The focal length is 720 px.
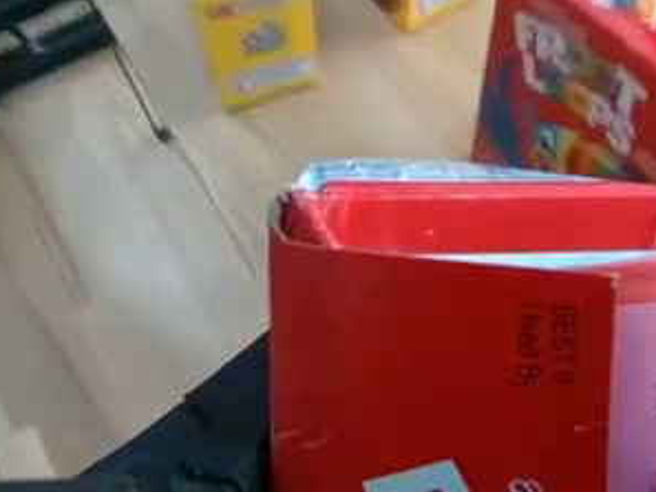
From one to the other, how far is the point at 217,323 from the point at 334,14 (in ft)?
0.634

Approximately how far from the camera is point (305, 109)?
0.302m

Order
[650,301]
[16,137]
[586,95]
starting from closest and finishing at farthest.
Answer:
[650,301] → [586,95] → [16,137]

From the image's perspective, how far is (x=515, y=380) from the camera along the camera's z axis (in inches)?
2.40

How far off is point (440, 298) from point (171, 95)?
0.888ft

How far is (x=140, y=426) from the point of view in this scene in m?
0.401

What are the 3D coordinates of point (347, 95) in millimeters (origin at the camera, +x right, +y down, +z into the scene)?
(9, -64, 303)

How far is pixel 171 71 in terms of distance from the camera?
1.038ft

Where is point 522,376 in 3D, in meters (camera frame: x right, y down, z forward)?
(0.017, 0.011, 0.061)

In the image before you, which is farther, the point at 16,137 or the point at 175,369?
the point at 16,137

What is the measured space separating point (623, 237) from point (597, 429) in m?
0.017

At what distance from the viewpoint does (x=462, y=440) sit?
6.3 centimetres

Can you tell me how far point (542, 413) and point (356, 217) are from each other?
0.94 inches

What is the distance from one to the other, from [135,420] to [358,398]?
0.365 meters

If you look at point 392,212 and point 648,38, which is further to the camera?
point 648,38

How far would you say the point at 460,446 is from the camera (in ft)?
0.209

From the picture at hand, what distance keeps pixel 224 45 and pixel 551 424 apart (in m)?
0.233

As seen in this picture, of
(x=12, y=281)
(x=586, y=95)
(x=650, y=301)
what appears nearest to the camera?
(x=650, y=301)

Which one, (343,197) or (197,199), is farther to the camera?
(197,199)

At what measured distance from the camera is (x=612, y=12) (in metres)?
0.160

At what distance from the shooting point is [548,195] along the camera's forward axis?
0.065 m

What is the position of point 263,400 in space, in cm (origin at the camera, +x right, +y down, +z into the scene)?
(-0.7, 1.6, 7.7)

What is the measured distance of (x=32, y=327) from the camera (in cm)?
43.1
